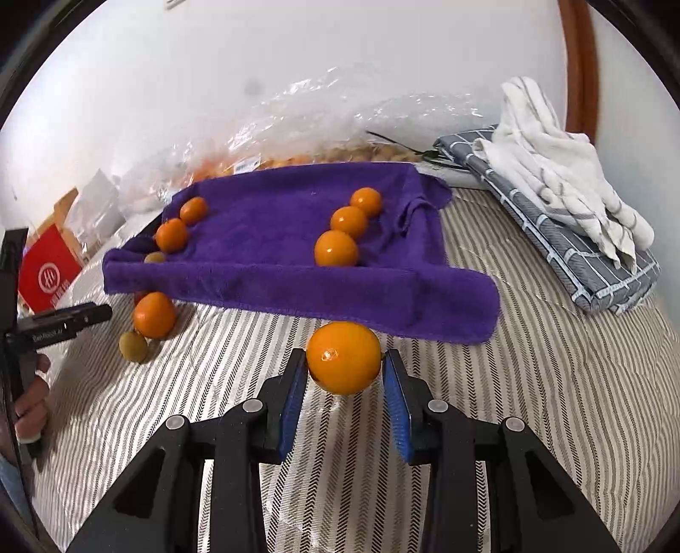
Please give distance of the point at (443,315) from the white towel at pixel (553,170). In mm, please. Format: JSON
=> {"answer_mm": 196}
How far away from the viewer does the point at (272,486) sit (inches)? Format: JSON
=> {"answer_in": 3.8}
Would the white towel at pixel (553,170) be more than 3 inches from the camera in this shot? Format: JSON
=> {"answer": true}
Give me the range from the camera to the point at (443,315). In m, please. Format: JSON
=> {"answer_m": 0.146}
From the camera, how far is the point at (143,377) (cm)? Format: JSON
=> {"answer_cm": 14.7}
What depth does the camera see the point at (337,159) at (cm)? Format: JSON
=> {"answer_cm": 35.8}
